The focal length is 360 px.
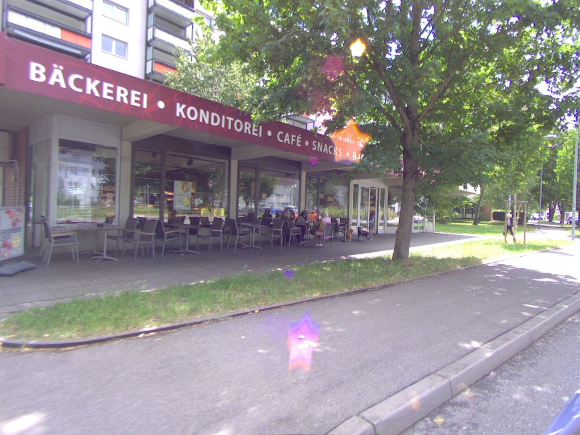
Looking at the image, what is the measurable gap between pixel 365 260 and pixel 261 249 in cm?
354

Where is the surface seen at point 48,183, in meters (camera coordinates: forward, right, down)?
(8.83, -5.83, -0.78)

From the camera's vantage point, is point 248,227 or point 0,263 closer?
point 0,263

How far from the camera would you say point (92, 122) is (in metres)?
9.14

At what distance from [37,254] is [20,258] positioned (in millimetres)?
365

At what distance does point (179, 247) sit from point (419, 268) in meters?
6.47

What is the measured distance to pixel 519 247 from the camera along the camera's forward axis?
13.3 m

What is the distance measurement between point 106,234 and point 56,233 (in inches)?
42.5

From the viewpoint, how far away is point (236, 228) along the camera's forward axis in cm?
1251

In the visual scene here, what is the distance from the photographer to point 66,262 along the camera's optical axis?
7.71 metres

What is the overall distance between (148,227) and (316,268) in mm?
4374

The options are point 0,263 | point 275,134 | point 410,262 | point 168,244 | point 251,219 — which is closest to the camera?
point 0,263

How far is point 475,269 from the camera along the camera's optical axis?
27.3 feet

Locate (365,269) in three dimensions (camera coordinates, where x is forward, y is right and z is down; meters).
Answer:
(7.67, 1.62, 1.07)

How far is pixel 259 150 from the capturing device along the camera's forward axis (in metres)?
11.3

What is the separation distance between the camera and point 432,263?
28.1ft

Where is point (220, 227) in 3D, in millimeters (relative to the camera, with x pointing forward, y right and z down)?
(11594, -2210, 297)

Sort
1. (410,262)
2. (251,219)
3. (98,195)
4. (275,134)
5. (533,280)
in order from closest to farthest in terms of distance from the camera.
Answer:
(533,280), (410,262), (275,134), (251,219), (98,195)

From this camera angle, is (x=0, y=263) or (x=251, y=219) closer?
(x=0, y=263)

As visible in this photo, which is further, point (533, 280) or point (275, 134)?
point (275, 134)

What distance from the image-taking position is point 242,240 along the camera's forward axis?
12.8m

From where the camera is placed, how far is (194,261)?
344 inches

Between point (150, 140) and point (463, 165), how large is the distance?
26.5 feet
